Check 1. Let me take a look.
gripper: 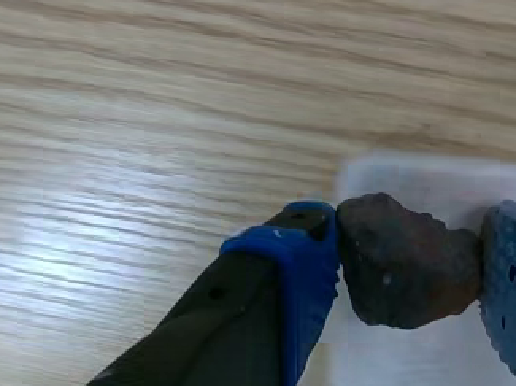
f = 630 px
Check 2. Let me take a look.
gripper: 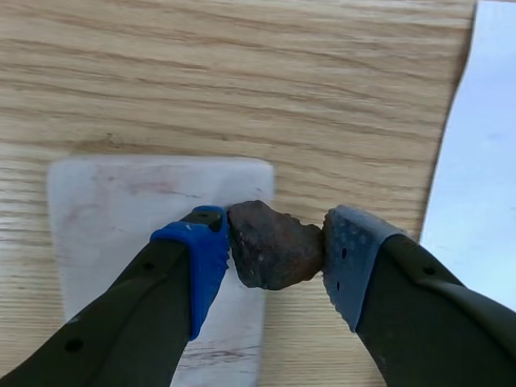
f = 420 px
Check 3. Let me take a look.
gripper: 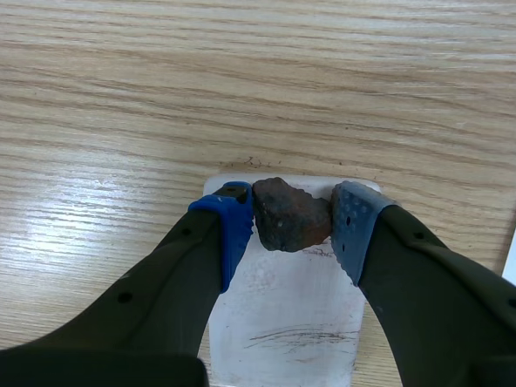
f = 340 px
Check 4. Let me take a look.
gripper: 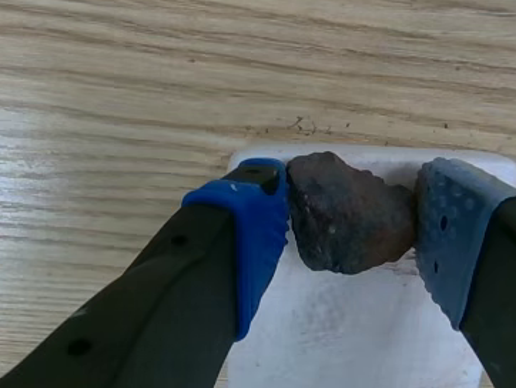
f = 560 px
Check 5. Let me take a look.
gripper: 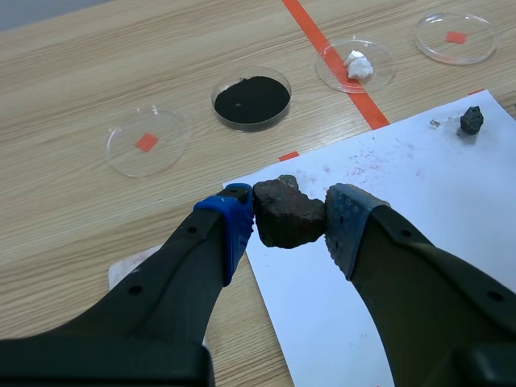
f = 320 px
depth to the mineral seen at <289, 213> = 12.5 centimeters
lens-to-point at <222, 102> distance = 35.2 centimeters
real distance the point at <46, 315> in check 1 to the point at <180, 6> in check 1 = 9.2 centimeters
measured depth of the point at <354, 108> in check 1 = 12.7 centimeters
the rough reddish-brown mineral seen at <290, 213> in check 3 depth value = 12.5 centimeters
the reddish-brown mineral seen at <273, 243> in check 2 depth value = 12.8 centimeters
